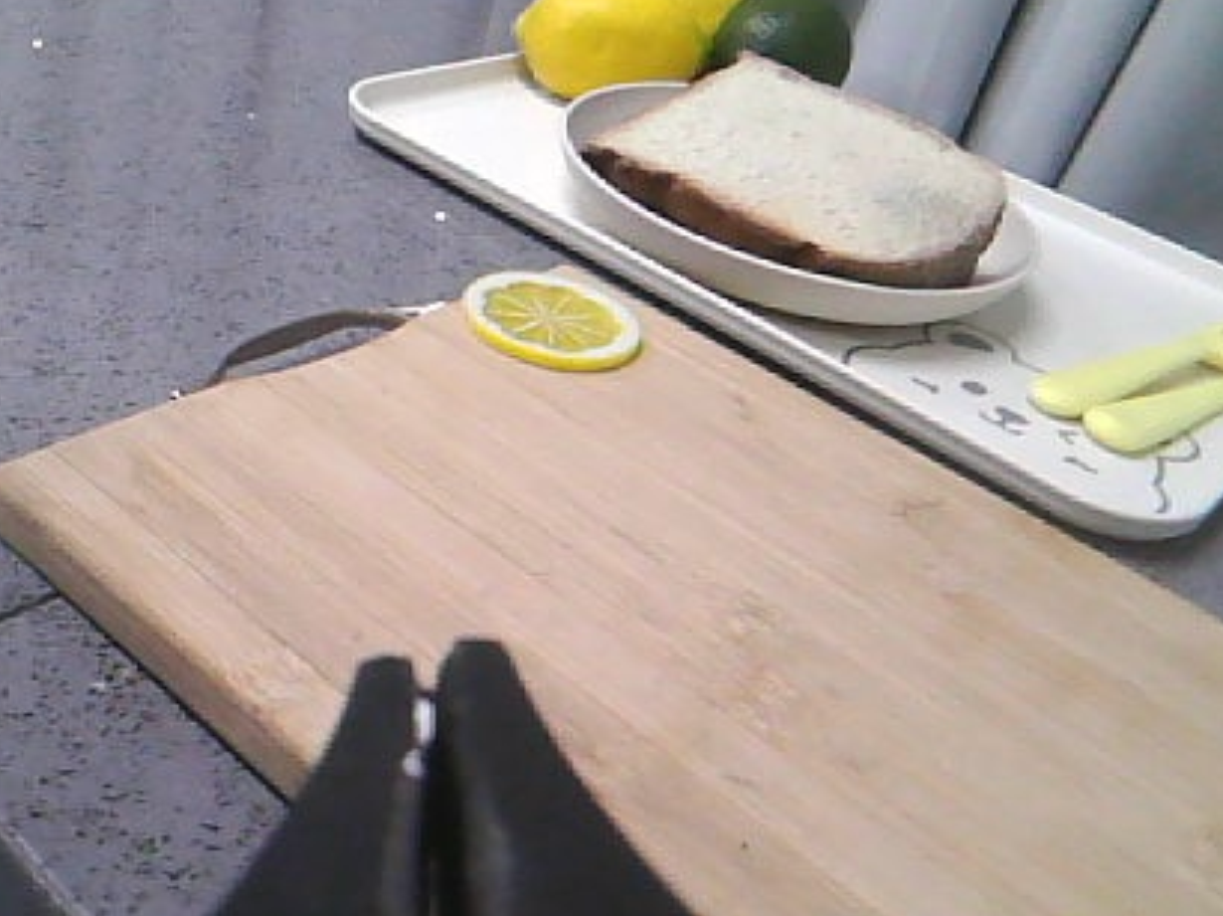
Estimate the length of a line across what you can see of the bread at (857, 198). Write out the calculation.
True size ≈ 14.0 cm
Opposite edges: (647, 110), (982, 250)
Apparent size = sqrt((982 - 647)^2 + (250 - 110)^2) = 363 px
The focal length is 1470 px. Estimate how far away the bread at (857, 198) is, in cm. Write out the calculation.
Distance = focal length * true size / apparent size = 1470 * 14.0 / 363 = 56.7 cm
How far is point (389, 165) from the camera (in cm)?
61.7
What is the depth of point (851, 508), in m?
0.417
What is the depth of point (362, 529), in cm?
36.5
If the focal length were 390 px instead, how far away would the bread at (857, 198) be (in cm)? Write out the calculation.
Distance = focal length * true size / apparent size = 390 * 14.0 / 363 = 15.0 cm
